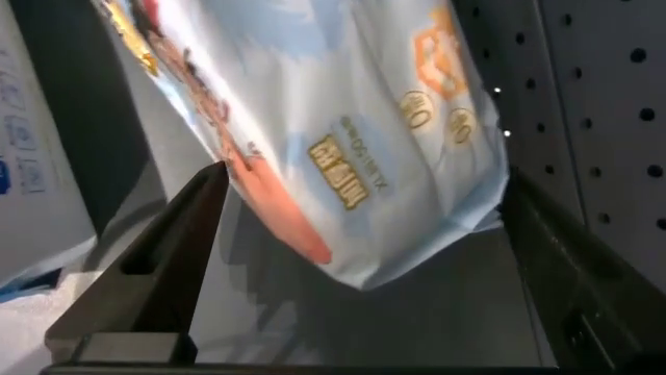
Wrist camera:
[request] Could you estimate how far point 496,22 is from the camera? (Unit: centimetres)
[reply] 20.4 cm.
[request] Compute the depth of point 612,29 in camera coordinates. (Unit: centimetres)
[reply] 16.1 cm.
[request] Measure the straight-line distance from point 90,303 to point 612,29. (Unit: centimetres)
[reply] 22.4 cm.
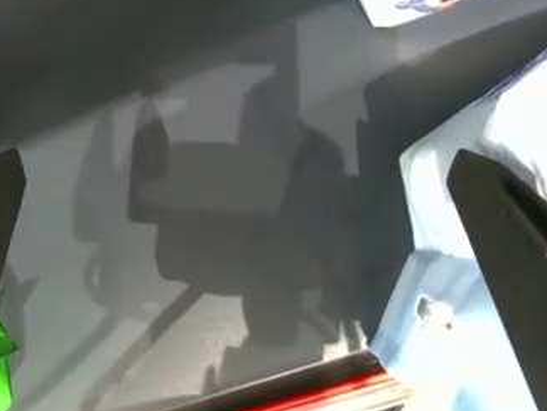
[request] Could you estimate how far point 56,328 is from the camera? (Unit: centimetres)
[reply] 22.6 cm.
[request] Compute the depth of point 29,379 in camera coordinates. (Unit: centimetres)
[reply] 22.4 cm.
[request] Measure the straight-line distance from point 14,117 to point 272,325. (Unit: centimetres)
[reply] 14.8 cm.
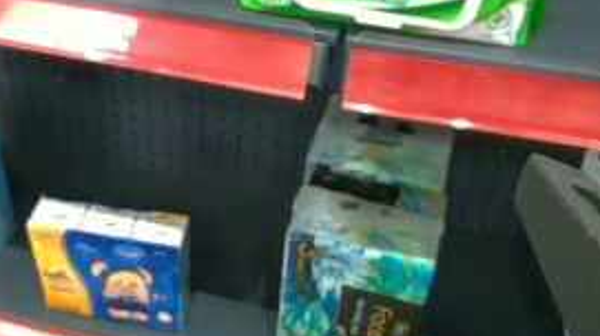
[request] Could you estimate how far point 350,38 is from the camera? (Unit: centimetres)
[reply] 49.3 cm.
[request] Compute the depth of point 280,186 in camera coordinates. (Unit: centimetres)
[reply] 91.0 cm.
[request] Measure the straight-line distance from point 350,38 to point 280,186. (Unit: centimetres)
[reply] 43.5 cm.
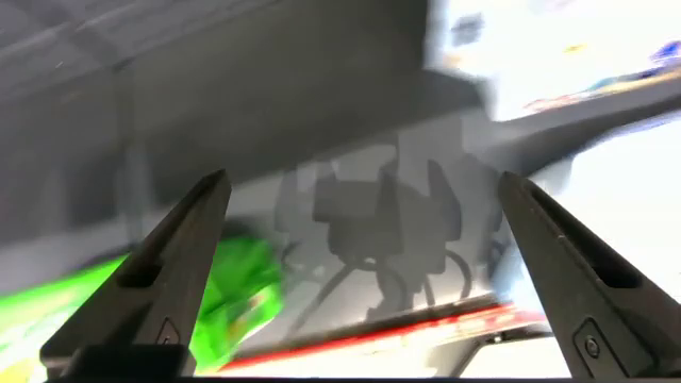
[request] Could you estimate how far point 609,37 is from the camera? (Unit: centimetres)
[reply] 17.0 cm.
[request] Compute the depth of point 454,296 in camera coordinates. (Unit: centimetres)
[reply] 24.0 cm.
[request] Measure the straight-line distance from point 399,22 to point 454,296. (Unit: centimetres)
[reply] 22.2 cm.
